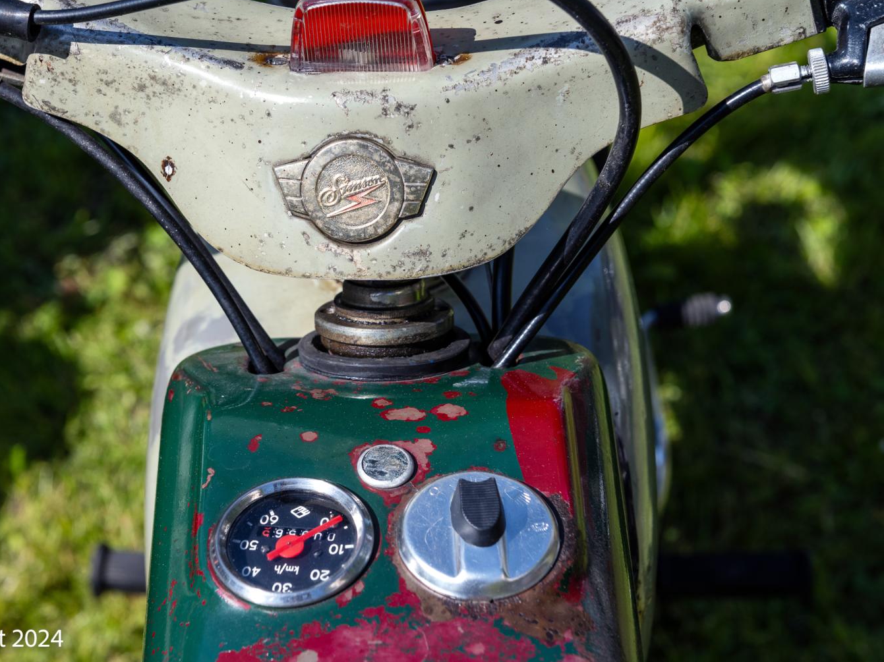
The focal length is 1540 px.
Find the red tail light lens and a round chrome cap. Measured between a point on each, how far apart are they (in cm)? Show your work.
Red tail light lens: pixel (360, 29), depth ≈ 58.2 cm
Round chrome cap: pixel (470, 560), depth ≈ 56.5 cm
Gap across the image ≈ 20.2 cm
Depth gap = 58.2 - 56.5 = 1.7 cm
Total distance = √(gap across the image² + depth gap²) = √(20.2² + 1.7²) = 20.3 cm
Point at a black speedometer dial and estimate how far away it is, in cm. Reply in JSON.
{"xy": [293, 542], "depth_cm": 57.9}
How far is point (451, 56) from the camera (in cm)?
59.4
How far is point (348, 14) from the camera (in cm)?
57.9
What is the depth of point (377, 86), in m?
0.580
